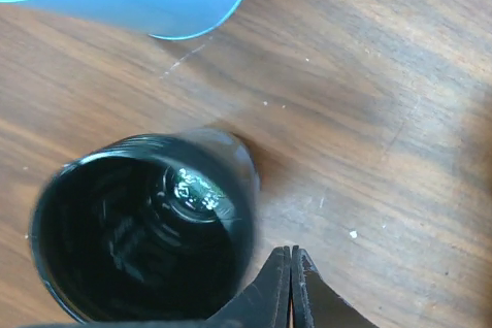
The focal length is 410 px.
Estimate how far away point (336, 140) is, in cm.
26.2
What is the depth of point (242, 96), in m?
0.262
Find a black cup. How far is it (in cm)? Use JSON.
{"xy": [143, 224], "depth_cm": 20.1}
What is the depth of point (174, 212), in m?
0.219
